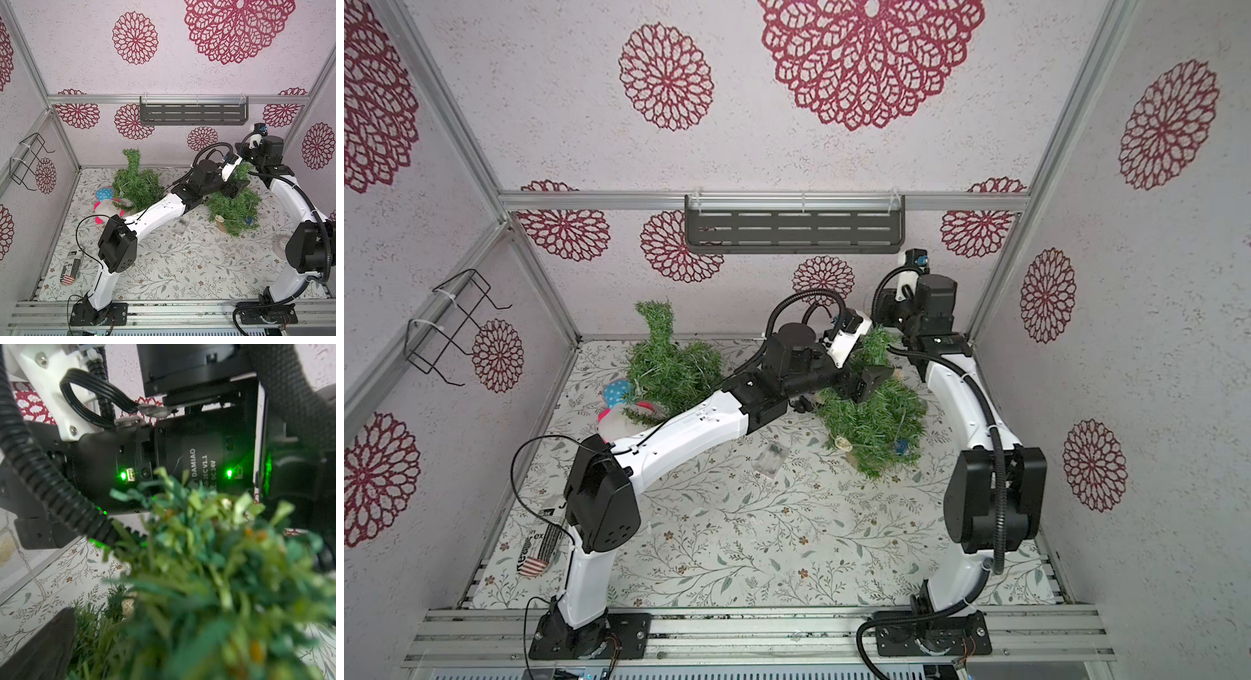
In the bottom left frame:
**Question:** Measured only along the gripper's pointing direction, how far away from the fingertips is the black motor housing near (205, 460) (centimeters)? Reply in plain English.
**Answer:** Along the gripper's pointing direction, the black motor housing near (205, 460) lies ahead of the fingertips by 2.7 cm.

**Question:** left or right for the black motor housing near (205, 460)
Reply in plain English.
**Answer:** To center on the black motor housing near (205, 460), the arm must translate right.

